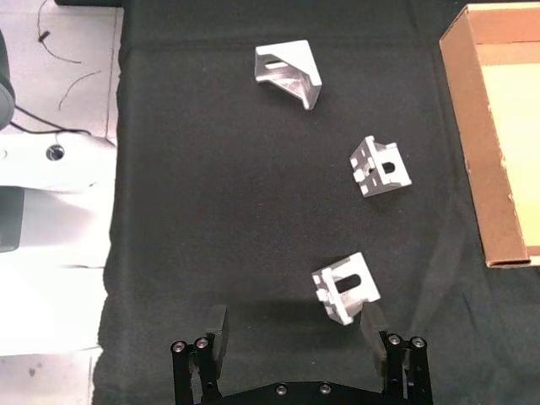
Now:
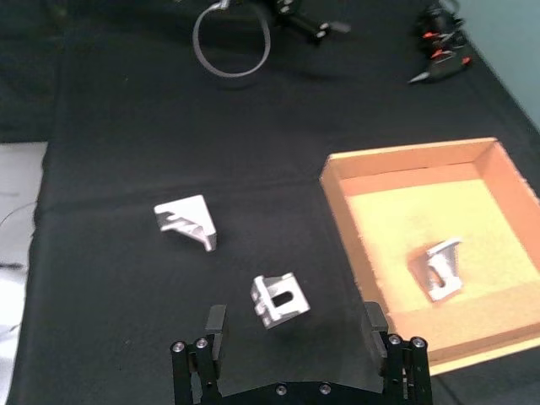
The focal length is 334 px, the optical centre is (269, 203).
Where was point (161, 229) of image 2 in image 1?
[256, 79]
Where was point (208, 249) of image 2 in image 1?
[306, 107]
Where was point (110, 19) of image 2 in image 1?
out of view
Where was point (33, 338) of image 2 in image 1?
[131, 174]
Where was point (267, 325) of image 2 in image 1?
[367, 192]
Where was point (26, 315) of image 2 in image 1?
[123, 151]
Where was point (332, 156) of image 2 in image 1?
[469, 7]
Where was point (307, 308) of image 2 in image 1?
[409, 182]
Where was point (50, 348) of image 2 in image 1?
[147, 184]
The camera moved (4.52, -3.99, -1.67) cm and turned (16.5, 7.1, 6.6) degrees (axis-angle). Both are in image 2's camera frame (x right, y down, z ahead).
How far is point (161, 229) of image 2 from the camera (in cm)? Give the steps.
Match in image 1: (256, 79)
Lens distortion: small
Without the rotation = (256, 79) rotated by (-16.5, -7.1, -6.6) degrees = (208, 184)
Shift in x = 208 - 161 = 47 px
Pixels from centre = 208 - 269 = -61 px
Depth = (focal length · move right - pixels from centre · move ahead) / shift = (334 · 4.52 - (-61) · (-1.67)) / 47 = (1509.68 - 101.87) / 47 = 1407.81 / 47 = 30.0 cm
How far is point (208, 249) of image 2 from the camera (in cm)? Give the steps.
Match in image 1: (306, 107)
Lens distortion: small
Without the rotation = (306, 107) rotated by (-16.5, -7.1, -6.6) degrees = (258, 205)
Shift in x = 258 - 208 = 50 px
Pixels from centre = 258 - 269 = -11 px
Depth = (focal length · move right - pixels from centre · move ahead) / shift = (334 · 4.52 - (-11) · (-1.67)) / 50 = (1509.68 - 18.37) / 50 = 1491.31 / 50 = 29.8 cm
